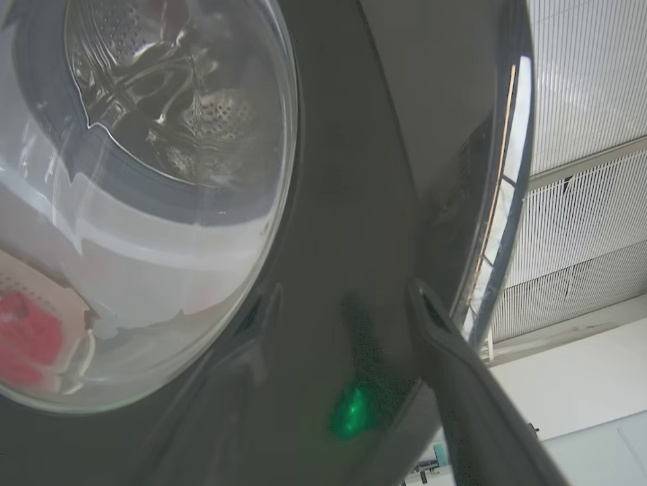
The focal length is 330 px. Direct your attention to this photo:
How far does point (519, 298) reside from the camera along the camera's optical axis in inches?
96.75

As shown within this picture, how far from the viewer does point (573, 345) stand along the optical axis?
8.367 feet

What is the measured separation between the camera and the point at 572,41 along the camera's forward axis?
1.303 metres

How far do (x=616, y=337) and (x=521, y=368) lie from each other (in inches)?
30.84

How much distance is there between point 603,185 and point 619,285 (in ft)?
4.026

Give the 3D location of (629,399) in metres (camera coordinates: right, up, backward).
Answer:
(2.226, -1.135, -2.108)

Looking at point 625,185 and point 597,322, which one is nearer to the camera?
point 625,185

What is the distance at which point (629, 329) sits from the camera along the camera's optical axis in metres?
2.403

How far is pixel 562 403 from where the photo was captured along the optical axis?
231.9 cm

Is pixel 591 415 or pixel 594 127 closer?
pixel 594 127

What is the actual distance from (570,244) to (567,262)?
196 millimetres

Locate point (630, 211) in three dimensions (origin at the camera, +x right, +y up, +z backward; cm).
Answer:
(195.4, 20.6, -192.2)

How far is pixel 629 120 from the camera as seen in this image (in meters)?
1.526

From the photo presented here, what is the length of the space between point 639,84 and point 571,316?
6.658 ft

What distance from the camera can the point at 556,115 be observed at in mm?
1519

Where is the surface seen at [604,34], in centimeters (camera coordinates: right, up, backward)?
(117.1, 87.6, -127.9)

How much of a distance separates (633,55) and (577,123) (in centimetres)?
33.5

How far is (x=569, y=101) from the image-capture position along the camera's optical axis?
4.834ft

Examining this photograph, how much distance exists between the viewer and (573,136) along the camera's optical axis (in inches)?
62.52

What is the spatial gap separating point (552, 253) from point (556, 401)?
1210 mm

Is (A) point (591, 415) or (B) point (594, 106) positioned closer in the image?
(B) point (594, 106)
